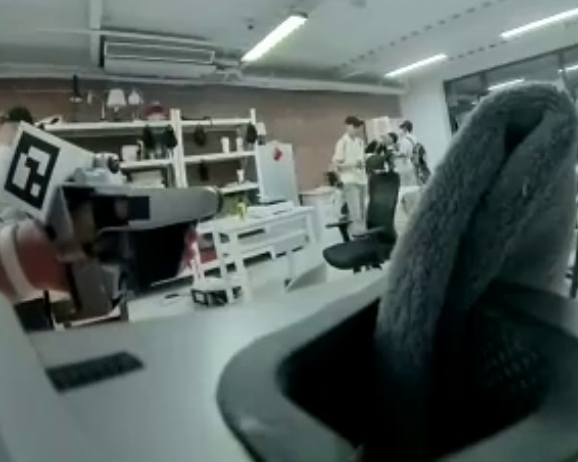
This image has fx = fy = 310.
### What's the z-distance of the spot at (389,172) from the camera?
242.6 cm

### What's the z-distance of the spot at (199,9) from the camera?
283.2 cm

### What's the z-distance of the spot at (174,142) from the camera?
371.1 cm

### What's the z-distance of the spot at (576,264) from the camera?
112.1 cm

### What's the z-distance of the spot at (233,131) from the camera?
441.0 cm

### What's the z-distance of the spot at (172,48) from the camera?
344.4 cm

